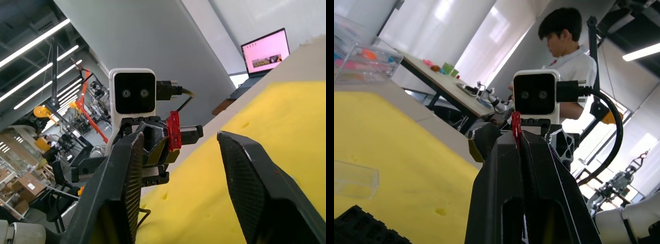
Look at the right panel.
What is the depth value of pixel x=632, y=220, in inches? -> 11.1 inches
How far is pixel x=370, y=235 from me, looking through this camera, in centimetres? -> 18.8 centimetres
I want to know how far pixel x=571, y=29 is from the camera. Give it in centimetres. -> 106.3 centimetres
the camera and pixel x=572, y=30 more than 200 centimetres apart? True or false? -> false
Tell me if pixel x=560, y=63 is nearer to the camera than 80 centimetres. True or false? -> false
